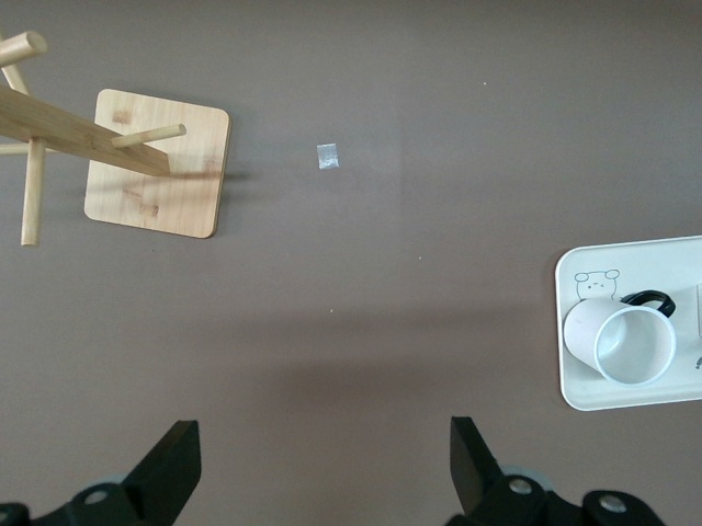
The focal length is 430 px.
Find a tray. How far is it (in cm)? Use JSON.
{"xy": [603, 271], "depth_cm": 55.0}
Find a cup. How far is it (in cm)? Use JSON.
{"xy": [622, 339], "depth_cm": 55.4}
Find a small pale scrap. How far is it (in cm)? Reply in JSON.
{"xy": [327, 156], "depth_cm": 52.8}
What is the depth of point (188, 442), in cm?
14.0
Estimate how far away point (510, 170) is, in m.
0.536
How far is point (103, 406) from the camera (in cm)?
55.1
